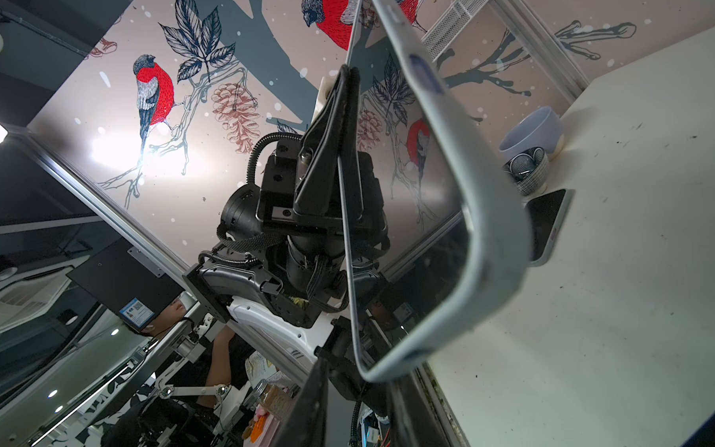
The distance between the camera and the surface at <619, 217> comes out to 13.3 inches.
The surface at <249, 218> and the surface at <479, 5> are 26.1 inches apart.
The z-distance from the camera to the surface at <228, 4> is 25.0 inches.
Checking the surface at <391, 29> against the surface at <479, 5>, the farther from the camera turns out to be the surface at <479, 5>.
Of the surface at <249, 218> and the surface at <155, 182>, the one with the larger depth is the surface at <155, 182>.
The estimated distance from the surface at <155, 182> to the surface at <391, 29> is 31.1 inches.
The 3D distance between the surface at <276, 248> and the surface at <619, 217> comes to 16.6 inches.
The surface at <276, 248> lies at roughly 10.5 inches from the camera.
